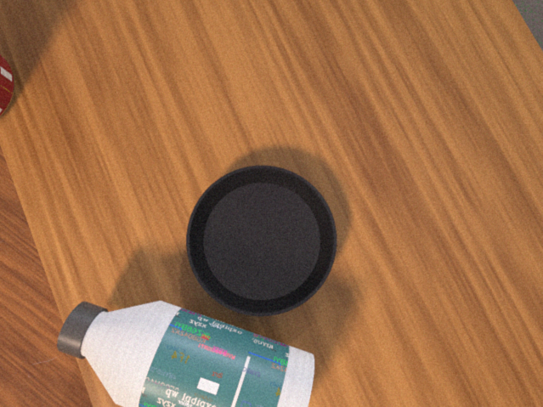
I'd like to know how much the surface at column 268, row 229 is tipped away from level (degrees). 0
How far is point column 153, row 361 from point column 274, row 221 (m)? 0.12
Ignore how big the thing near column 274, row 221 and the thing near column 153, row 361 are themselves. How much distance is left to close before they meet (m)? 0.01
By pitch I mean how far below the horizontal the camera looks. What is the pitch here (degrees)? 81
